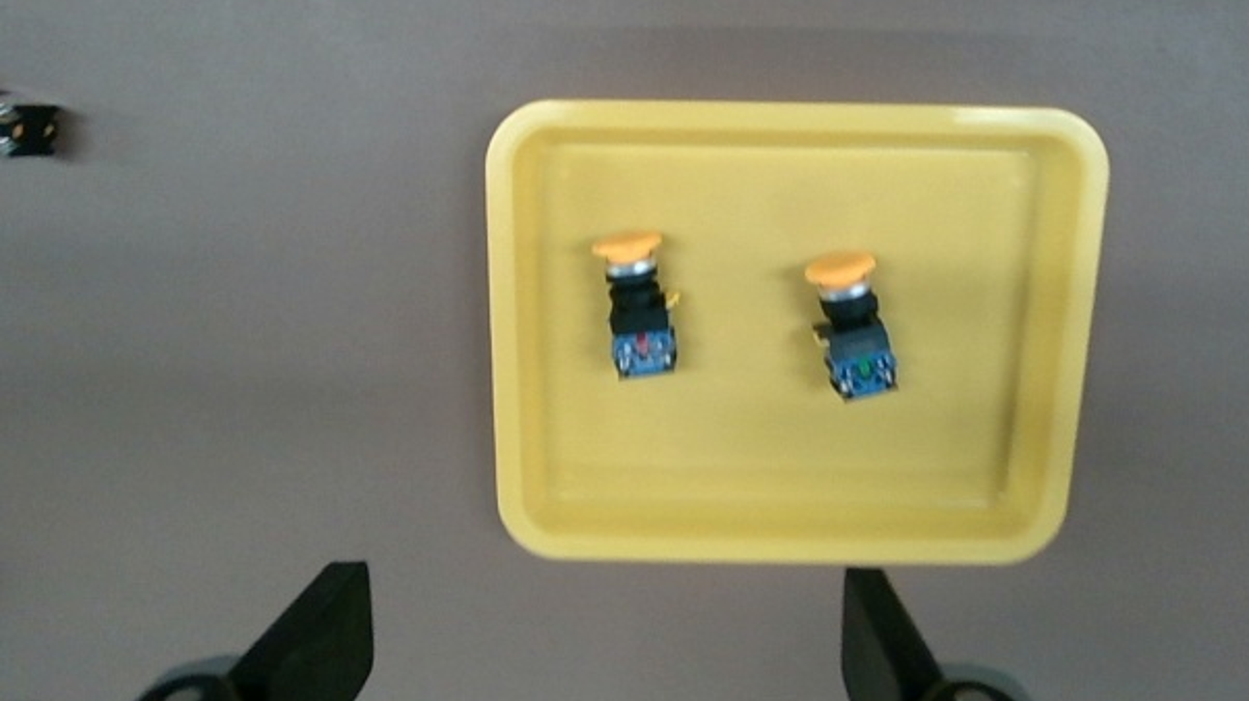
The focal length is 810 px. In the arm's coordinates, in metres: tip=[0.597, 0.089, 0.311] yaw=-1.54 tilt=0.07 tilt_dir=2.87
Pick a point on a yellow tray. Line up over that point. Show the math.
Yellow tray: at (731, 457)
Where the gripper would land: (654, 312)
Error right in the picture ≈ 0.045 m
Error up in the picture ≈ -0.097 m
Picture right, in the arm's axes = (cos(yaw), sin(yaw)) = (cos(-1.54), sin(-1.54)) = (0.031, -1.000)
Picture up, in the arm's axes = (-sin(yaw), cos(yaw)) = (1.000, 0.031)
Move = error right × picture right + error up × picture up = 0.045 × (0.031, -1.000) + (-0.097) × (1.000, 0.031) = (-0.096, -0.048) m
Target = tip + move = (0.597, 0.089) + (-0.096, -0.048) = (0.501, 0.041) m
Length of the move = √((-0.096)² + (-0.048)²) = 0.107 m
Lined up already (within 0.02 m)? 0.107 ≥ 0.02, so no
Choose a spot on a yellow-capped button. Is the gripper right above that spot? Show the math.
Yellow-capped button: at (841, 270)
Where the gripper would land: (654, 312)
Error right in the picture ≈ 0.101 m
Error up in the picture ≈ 0.023 m
Picture right, in the arm's axes = (cos(yaw), sin(yaw)) = (cos(-1.54), sin(-1.54)) = (0.031, -1.000)
Picture up, in the arm's axes = (-sin(yaw), cos(yaw)) = (1.000, 0.031)
Move = error right × picture right + error up × picture up = 0.101 × (0.031, -1.000) + 0.023 × (1.000, 0.031) = (0.026, -0.100) m
Target = tip + move = (0.597, 0.089) + (0.026, -0.100) = (0.623, -0.011) m
Length of the move = √(0.026² + (-0.100)²) = 0.103 m
Lined up (within 0.02 m)? 0.103 ≥ 0.02, so no
